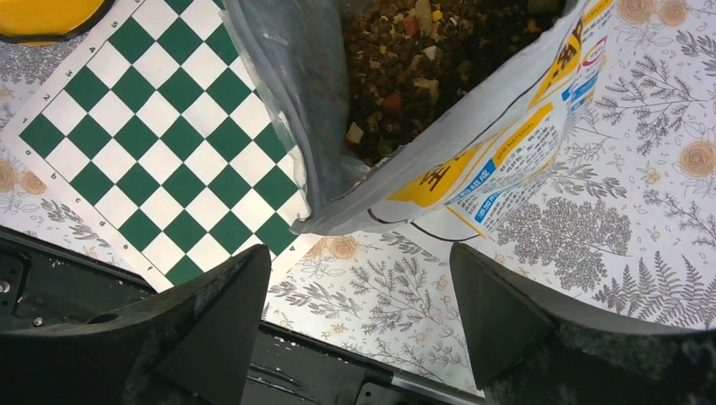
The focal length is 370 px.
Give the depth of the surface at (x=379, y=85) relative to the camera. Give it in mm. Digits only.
276
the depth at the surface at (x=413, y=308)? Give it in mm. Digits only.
423
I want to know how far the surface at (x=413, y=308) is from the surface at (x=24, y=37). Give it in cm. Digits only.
51.7
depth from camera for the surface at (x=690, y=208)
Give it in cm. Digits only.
40.7
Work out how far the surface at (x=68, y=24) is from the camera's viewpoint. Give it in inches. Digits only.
15.0
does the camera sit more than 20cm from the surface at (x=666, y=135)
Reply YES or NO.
YES
